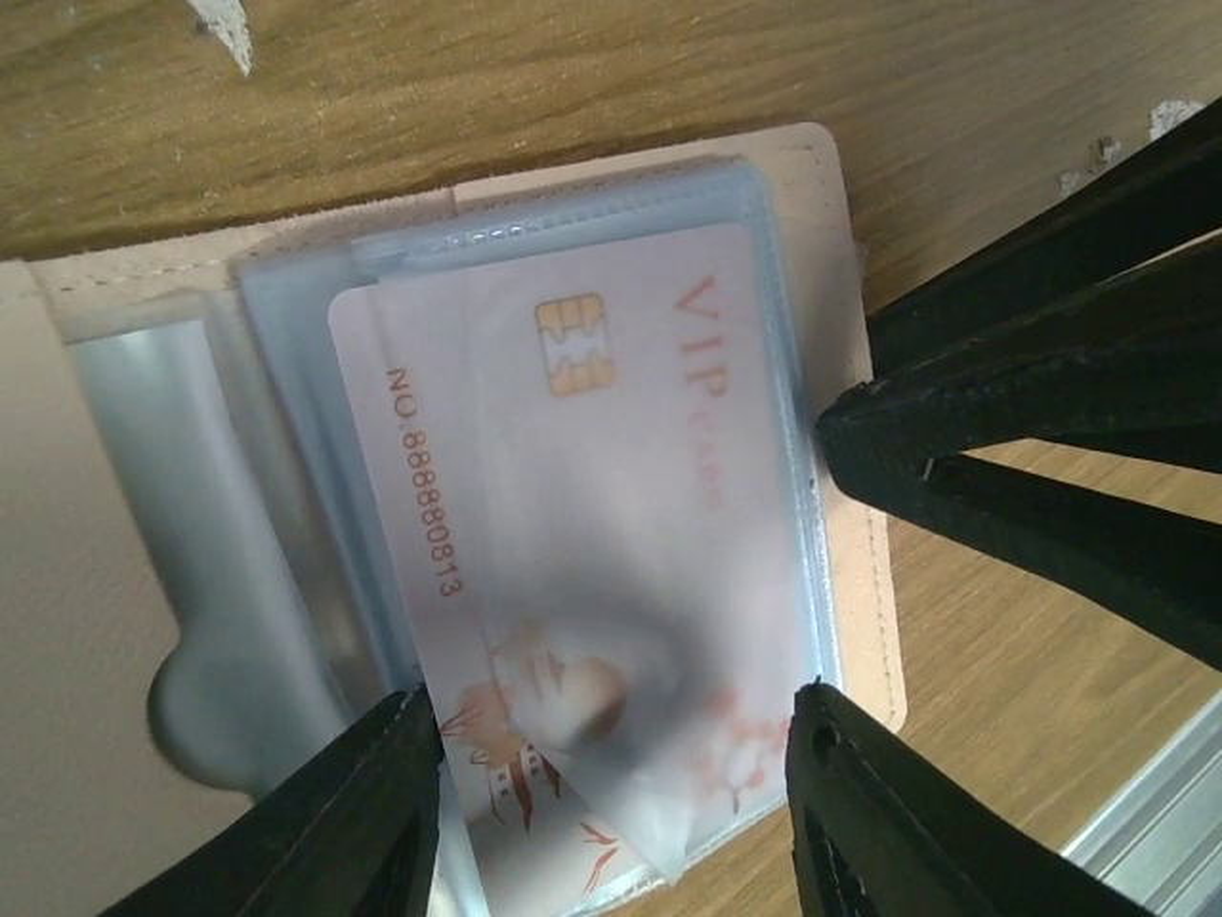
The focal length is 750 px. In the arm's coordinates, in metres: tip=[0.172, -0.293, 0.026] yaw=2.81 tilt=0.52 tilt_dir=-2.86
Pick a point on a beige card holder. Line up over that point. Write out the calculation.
Beige card holder: pixel (96, 810)
Spot straight below the gripper: (600, 720)
Error right in the image ~ -0.059 m
Error up in the image ~ -0.004 m
Image right, in the arm's axes = (cos(yaw), sin(yaw)) = (cos(2.81), sin(2.81)) = (-0.946, 0.326)
Image up, in the arm's axes = (-sin(yaw), cos(yaw)) = (-0.326, -0.946)
Move = error right * image right + error up * image up = -0.059 * (-0.946, 0.326) + (-0.004) * (-0.326, -0.946) = (0.057, -0.015) m
New position = tip + move = (0.172, -0.293) + (0.057, -0.015) = (0.229, -0.308) m
Distance to move = sqrt(0.057**2 + (-0.015)**2) = 0.059 m
Already lined up (within 0.02 m)? 0.059 >= 0.02, so no
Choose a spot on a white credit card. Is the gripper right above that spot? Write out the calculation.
White credit card: pixel (566, 409)
Spot straight below the gripper: (600, 720)
Error right in the image ~ -0.004 m
Error up in the image ~ 0.041 m
Image right, in the arm's axes = (cos(yaw), sin(yaw)) = (cos(2.81), sin(2.81)) = (-0.946, 0.326)
Image up, in the arm's axes = (-sin(yaw), cos(yaw)) = (-0.326, -0.946)
Move = error right * image right + error up * image up = -0.004 * (-0.946, 0.326) + 0.041 * (-0.326, -0.946) = (-0.010, -0.040) m
New position = tip + move = (0.172, -0.293) + (-0.010, -0.040) = (0.162, -0.333) m
Distance to move = sqrt((-0.010)**2 + (-0.040)**2) = 0.041 m
Lined up (within 0.02 m)? 0.041 >= 0.02, so no
